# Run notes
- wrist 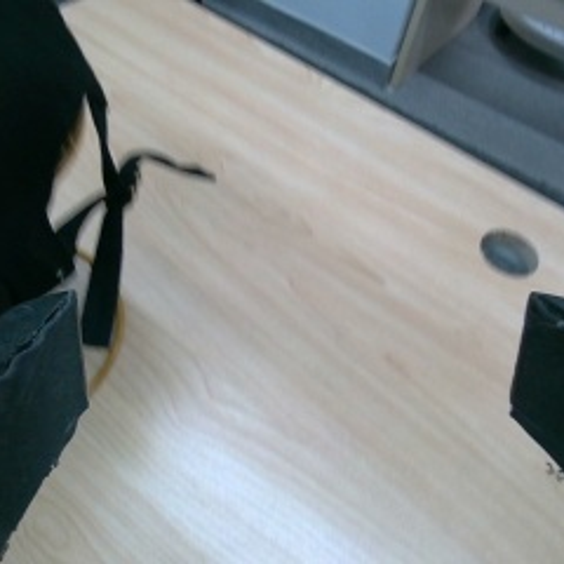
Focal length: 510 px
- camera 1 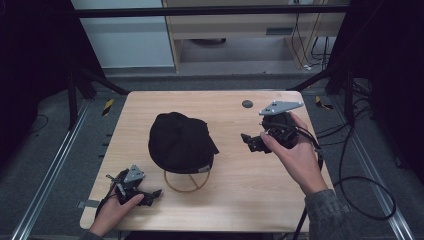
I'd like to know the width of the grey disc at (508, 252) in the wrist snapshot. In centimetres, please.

4.7

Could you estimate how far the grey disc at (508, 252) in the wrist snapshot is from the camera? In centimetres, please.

43.1

